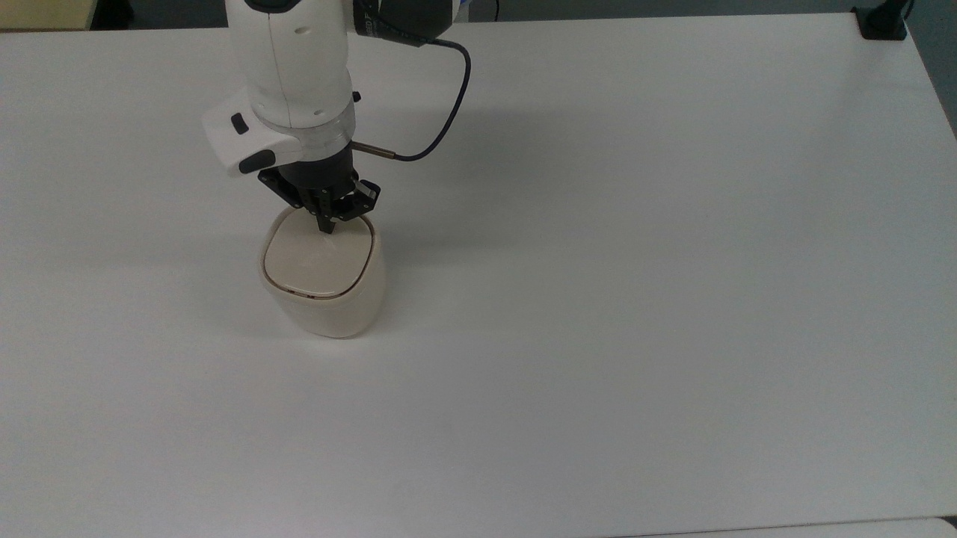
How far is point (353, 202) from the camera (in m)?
0.71
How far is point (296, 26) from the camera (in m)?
0.46
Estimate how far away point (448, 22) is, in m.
0.57
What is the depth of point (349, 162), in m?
0.65
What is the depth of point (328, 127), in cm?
56.2
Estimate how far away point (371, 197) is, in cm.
69.3
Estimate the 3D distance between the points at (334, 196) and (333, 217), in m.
0.05
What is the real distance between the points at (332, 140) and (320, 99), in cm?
5.1
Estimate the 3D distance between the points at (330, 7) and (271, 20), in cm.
4.3
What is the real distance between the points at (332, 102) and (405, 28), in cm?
8.7
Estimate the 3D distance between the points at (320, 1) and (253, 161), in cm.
16.1
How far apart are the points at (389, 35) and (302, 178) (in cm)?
15.7
